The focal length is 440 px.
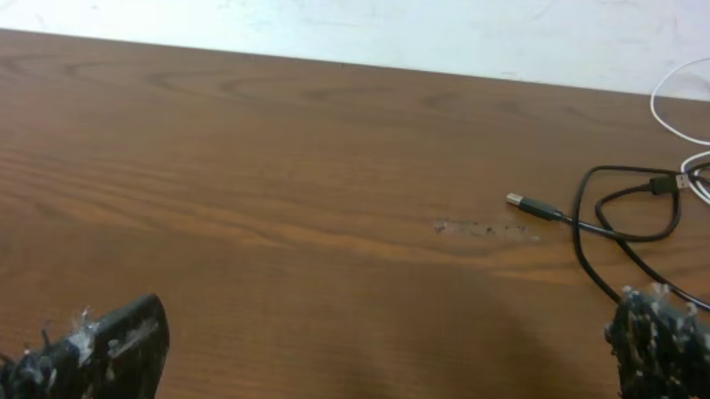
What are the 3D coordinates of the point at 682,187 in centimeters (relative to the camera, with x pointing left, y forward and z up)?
(-30.1, 38.8, 1.0)

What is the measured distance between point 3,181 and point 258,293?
0.256 metres

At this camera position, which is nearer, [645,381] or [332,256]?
[645,381]

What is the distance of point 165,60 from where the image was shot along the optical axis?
58.3 cm

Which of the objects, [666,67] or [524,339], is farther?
[666,67]

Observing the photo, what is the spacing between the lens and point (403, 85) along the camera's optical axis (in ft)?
1.791

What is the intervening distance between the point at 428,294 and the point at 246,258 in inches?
5.04

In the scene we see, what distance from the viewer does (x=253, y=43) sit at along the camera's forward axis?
1.974 ft

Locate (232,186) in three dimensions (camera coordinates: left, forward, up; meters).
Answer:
(0.102, 0.380, 0.011)

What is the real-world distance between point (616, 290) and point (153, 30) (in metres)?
0.632

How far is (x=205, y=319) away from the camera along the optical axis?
27.8 centimetres

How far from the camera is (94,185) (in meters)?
0.378

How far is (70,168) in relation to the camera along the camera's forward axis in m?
0.394

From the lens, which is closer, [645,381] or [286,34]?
[645,381]

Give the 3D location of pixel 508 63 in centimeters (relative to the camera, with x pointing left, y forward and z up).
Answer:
(-20.0, 55.8, 17.7)

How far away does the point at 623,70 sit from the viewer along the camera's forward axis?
0.537 m

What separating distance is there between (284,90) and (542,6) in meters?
0.326

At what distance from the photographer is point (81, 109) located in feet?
1.563

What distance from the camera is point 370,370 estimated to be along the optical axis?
25.3cm

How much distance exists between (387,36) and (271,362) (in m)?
0.441

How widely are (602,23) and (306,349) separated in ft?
1.668

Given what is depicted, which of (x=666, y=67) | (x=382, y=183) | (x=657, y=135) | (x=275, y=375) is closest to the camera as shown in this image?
(x=275, y=375)

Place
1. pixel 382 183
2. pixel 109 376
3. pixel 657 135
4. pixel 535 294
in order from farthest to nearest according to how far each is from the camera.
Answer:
pixel 657 135
pixel 382 183
pixel 535 294
pixel 109 376
